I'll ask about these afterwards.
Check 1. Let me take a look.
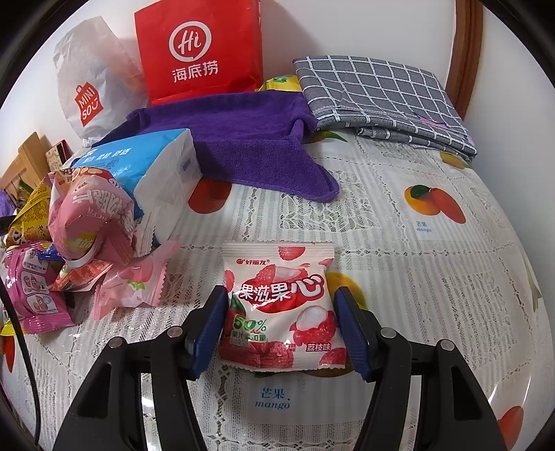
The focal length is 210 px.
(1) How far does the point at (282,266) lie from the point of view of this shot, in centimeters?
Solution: 11.9 centimetres from the camera.
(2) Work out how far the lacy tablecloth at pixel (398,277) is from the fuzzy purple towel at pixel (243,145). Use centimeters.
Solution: Looks like 15.9 centimetres.
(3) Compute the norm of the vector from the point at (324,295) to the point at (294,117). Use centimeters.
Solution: Straight line: 19.3 centimetres.
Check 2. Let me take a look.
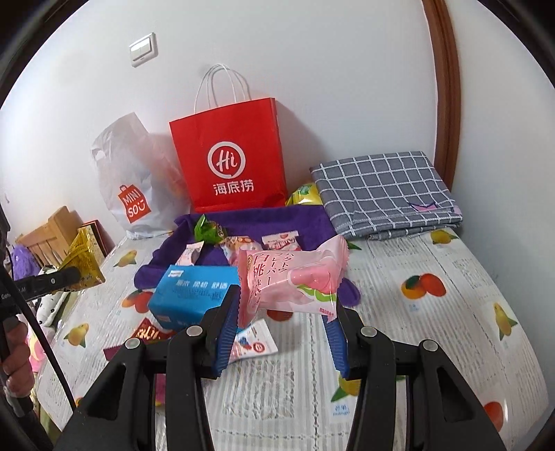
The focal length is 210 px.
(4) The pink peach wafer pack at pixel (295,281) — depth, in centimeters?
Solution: Roughly 9.9 centimetres.
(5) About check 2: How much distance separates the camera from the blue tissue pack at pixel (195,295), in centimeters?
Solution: 24.6 centimetres from the camera.
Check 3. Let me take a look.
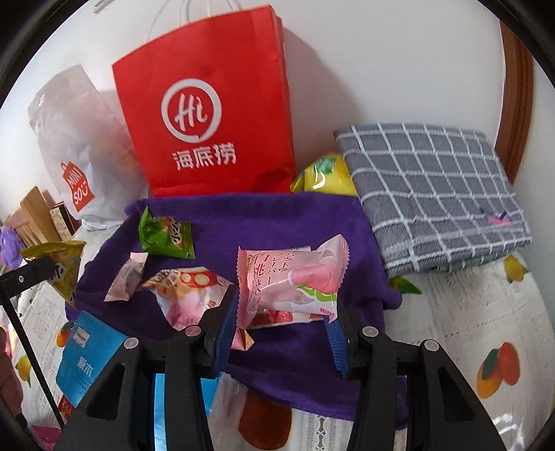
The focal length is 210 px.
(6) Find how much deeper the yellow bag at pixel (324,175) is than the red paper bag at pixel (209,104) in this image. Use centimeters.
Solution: Around 6.5 centimetres, I think.
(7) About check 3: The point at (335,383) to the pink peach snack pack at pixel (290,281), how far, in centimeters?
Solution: Somewhere around 7.2 centimetres.
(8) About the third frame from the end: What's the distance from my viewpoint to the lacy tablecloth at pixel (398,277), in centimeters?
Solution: Close to 12.8 centimetres.
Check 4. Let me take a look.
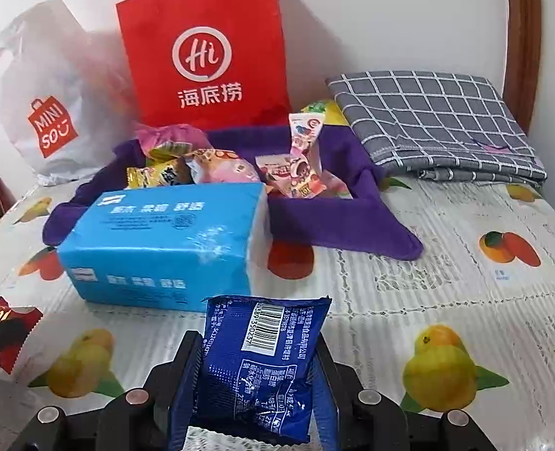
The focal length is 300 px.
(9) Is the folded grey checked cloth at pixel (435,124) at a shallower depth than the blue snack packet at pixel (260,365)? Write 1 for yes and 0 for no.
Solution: 0
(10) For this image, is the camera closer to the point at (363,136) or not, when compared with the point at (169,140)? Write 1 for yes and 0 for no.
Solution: 0
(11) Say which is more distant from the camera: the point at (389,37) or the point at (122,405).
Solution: I'd go with the point at (389,37).
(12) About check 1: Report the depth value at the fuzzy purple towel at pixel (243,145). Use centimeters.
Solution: 16.9 centimetres, roughly.
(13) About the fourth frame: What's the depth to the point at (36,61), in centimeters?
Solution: Depth: 29.6 centimetres.
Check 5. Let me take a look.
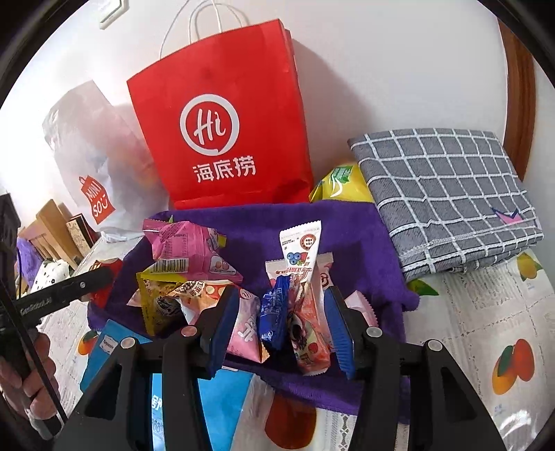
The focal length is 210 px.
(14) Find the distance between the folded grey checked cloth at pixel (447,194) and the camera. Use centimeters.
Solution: Roughly 22.3 centimetres from the viewpoint.
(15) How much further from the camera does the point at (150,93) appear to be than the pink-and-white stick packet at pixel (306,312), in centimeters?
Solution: Something like 6.1 centimetres.
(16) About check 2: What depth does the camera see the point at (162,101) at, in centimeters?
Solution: Around 42.4 centimetres.
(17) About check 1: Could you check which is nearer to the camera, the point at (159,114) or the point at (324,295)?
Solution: Going with the point at (324,295).
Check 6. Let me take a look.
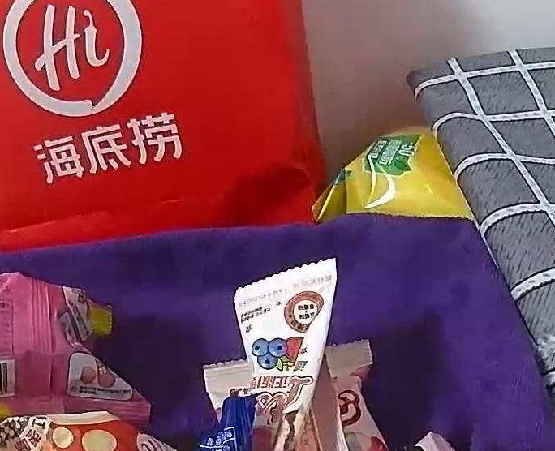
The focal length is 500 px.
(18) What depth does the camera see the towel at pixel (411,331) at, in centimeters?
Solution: Its depth is about 21.0 centimetres.
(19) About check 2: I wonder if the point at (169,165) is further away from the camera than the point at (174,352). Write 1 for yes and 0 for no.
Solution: 1
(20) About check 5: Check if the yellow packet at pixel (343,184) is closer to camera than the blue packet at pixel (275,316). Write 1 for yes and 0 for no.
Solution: 0
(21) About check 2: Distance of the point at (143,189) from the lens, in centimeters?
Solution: Maybe 42.5 centimetres.
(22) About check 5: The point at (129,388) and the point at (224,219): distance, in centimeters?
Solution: My estimate is 27.2 centimetres.
